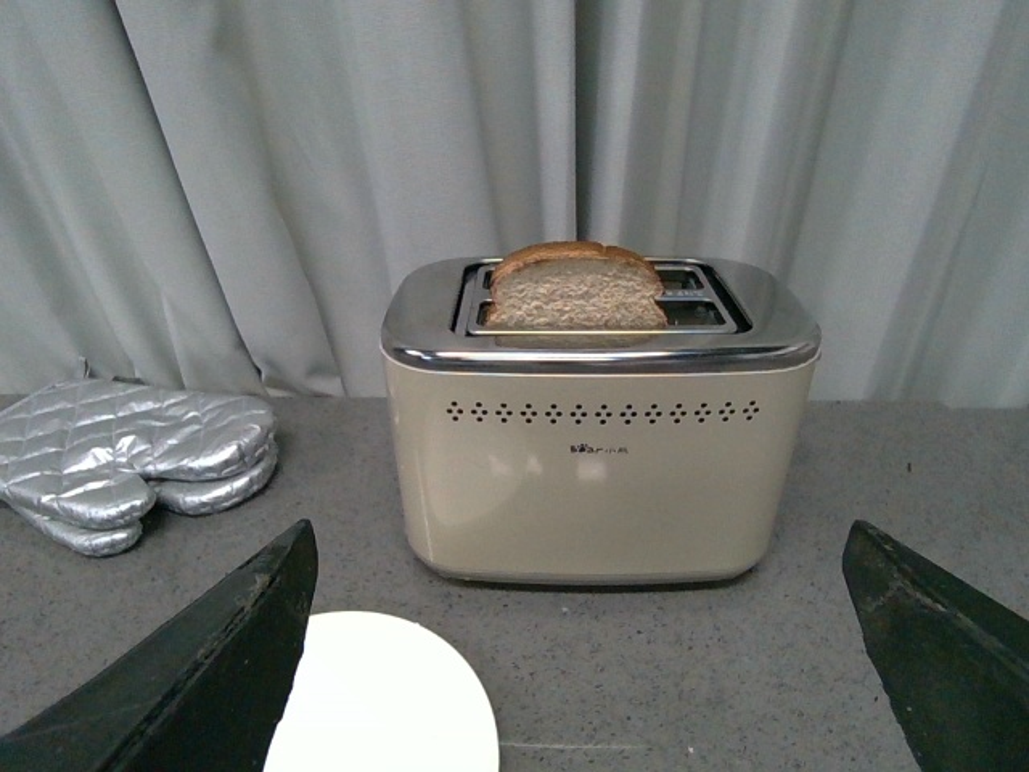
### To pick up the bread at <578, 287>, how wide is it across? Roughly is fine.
5 cm wide.

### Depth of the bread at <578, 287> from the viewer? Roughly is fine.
Its depth is about 35 cm.

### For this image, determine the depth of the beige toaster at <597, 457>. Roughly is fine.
It's 36 cm away.

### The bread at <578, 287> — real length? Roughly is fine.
Approximately 9 cm.

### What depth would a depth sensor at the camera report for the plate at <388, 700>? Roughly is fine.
Depth: 36 cm.

